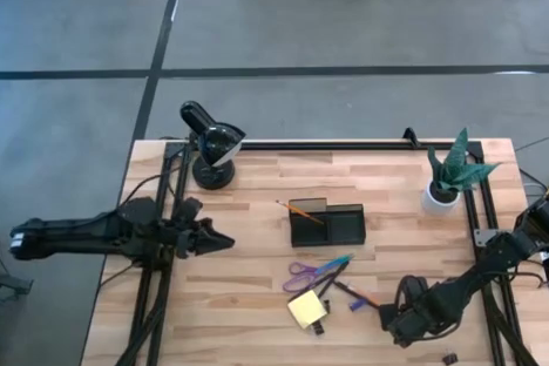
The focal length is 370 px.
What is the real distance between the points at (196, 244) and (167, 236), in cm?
7.0
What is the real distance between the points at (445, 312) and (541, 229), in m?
0.23
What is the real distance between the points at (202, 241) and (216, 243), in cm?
3.0
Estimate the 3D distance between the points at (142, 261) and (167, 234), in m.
0.17
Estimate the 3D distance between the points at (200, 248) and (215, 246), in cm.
3.2
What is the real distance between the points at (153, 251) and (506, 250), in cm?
77.8
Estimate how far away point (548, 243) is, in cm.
67.3
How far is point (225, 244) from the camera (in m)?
0.82
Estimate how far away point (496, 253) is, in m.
0.66
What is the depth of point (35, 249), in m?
0.83
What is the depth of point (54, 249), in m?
0.87
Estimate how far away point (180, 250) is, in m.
0.74
